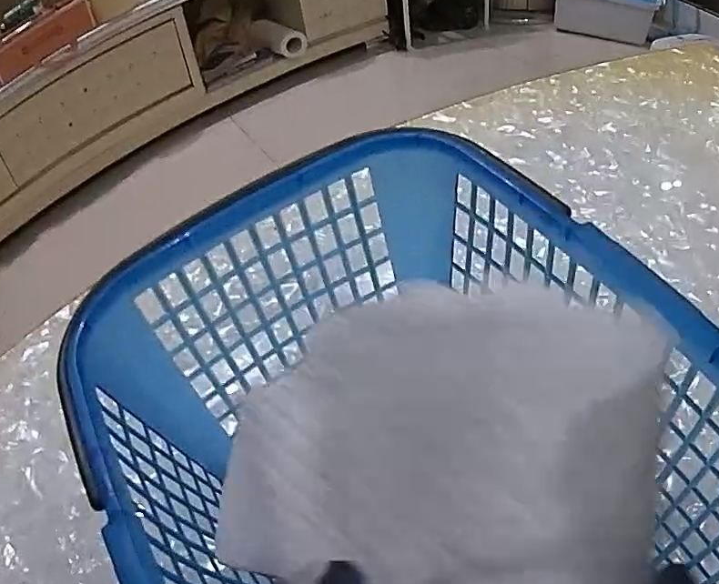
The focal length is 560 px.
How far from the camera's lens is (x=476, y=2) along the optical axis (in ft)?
5.492

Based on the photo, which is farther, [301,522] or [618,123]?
[618,123]

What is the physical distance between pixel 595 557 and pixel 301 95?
61.91 inches

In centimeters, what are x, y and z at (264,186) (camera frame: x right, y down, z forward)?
(-3.8, -4.2, 21.5)

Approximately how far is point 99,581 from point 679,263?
413 millimetres

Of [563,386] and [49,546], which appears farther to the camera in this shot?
[49,546]

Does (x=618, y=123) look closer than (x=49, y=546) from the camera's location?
No

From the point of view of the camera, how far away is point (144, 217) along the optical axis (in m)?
1.276

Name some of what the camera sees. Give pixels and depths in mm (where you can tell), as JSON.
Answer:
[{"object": "white quilted cloth", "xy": [460, 525]}, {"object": "blue lattice basket", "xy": [150, 325], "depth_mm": 212}]

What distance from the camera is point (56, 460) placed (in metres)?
0.323

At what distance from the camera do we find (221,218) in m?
0.211

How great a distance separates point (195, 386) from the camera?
243mm

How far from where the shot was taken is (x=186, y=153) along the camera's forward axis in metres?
1.434

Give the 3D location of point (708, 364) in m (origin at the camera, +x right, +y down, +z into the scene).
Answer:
(0.102, 0.018, 0.140)

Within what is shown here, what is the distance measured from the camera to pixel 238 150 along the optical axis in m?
1.383

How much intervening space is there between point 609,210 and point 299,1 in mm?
1389

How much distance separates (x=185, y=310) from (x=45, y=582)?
0.658 feet

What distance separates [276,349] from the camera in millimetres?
252
